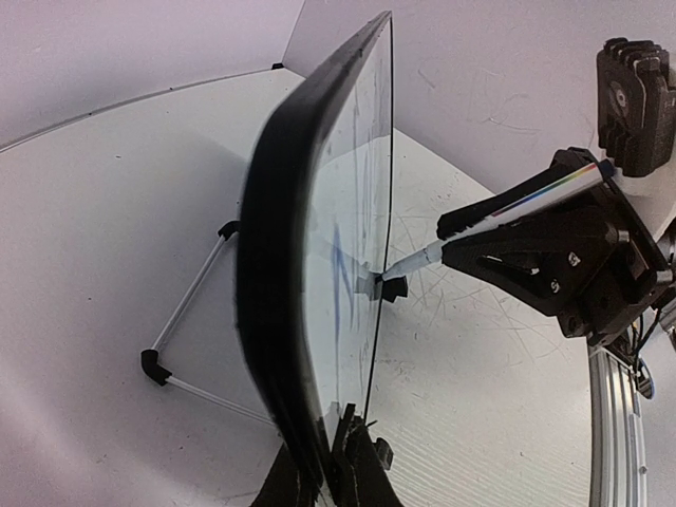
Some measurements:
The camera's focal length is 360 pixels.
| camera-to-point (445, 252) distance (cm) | 16.6 |
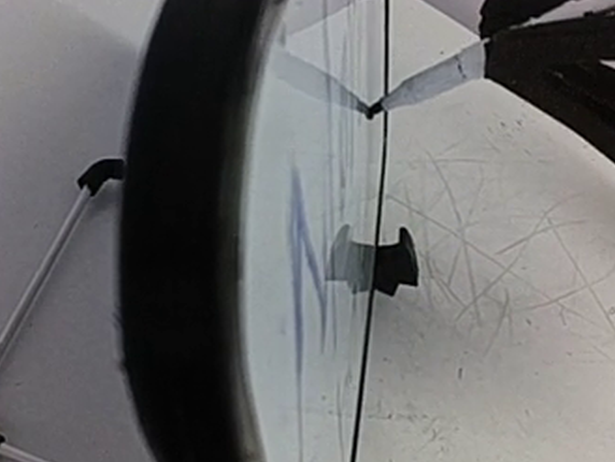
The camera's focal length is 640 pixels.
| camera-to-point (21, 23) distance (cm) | 37.2 |
